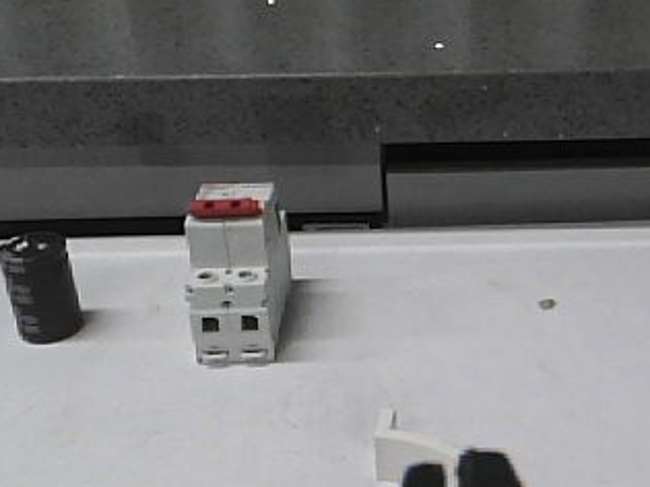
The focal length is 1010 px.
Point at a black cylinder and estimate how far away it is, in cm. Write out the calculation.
Location: (34, 261)
Edges: (27, 233), (54, 341)
Size in the image = sqrt((54 - 27)^2 + (341 - 233)^2) = 111 px
Physical size ≈ 5.3 cm
Depth = focal length * physical size / size in the image = 1010 * 5.3 / 111 = 48.2 cm
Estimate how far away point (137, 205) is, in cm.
57.7
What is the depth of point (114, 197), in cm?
57.4
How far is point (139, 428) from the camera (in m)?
0.428
